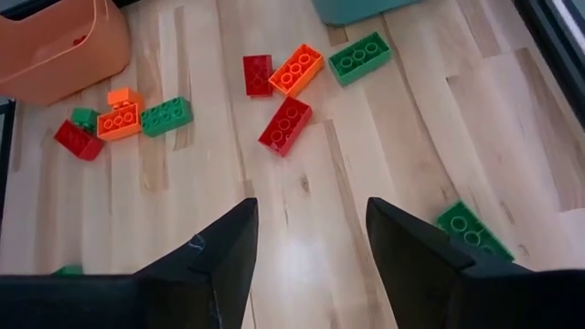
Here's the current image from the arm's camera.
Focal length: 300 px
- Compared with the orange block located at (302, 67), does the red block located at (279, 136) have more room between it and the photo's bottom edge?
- no
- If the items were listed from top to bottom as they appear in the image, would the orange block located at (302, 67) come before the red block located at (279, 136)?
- yes
